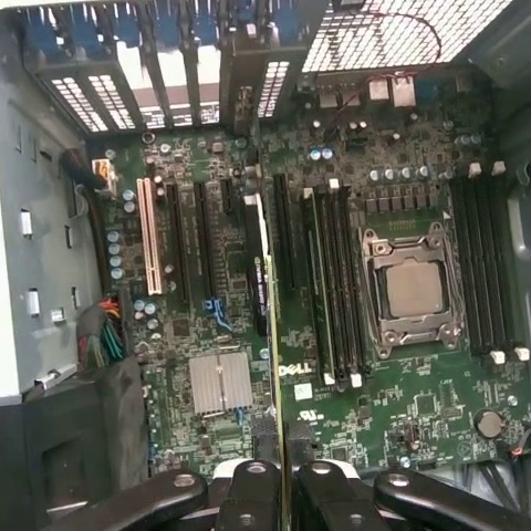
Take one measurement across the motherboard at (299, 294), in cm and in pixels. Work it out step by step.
Real size ≈ 30.9 cm
Opposite edges: (123, 322), (511, 261)
Apparent size = √((511 − 123)² + (322 − 261)²) = 393 px
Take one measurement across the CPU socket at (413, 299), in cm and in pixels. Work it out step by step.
Real size ≈ 8.2 cm
Opposite edges: (403, 238), (420, 341)
Apparent size = √((420 − 403)² + (341 − 238)²) = 104 px
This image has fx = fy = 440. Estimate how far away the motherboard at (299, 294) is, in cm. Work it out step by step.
Depth = focal length × real size ÷ apparent size = 440 × 30.9 ÷ 393 = 34.6 cm
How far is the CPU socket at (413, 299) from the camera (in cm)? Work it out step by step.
Depth = focal length × real size ÷ apparent size = 440 × 8.2 ÷ 104 = 34.7 cm
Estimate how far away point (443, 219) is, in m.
0.353
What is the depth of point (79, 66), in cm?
22.9
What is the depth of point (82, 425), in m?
0.204
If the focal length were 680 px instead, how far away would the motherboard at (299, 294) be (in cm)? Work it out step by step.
Depth = focal length × real size ÷ apparent size = 680 × 30.9 ÷ 393 = 53.5 cm
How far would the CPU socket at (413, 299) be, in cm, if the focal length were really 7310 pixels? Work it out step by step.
Depth = focal length × real size ÷ apparent size = 7310 × 8.2 ÷ 104 = 576.4 cm
